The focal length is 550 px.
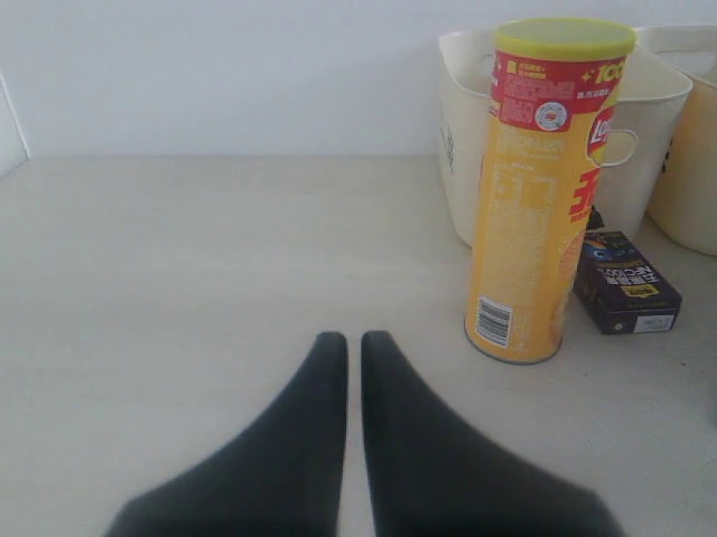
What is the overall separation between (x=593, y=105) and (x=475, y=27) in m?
0.355

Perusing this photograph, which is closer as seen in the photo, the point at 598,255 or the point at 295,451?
the point at 295,451

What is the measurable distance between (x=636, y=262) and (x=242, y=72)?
45.3cm

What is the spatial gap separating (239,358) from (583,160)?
25.1 centimetres

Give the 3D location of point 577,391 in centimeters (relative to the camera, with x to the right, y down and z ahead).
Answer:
(13.8, 9.2, 34.6)

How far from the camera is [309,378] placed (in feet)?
0.303

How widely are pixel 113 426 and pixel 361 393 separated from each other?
281mm

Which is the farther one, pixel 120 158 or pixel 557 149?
pixel 120 158

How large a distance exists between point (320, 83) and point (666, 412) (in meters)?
0.472

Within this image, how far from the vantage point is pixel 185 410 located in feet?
1.124

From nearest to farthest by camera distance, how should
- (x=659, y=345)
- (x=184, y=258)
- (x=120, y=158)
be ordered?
(x=659, y=345) → (x=184, y=258) → (x=120, y=158)

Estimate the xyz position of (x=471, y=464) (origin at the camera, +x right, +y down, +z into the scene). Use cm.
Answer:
(1.4, 2.6, 6.6)

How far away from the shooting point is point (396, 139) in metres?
0.666

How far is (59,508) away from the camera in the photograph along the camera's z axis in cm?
28.9

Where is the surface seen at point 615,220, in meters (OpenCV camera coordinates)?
(0.209, -0.018, 0.448)

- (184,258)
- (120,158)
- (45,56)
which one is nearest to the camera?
(184,258)

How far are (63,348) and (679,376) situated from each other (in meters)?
0.415

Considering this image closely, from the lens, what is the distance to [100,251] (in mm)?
506

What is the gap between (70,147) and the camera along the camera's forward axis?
2.263 feet

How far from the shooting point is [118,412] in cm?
34.3

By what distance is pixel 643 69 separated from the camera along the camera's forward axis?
19.14 inches

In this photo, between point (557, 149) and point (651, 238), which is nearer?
point (557, 149)

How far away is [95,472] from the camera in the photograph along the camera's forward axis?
307 mm
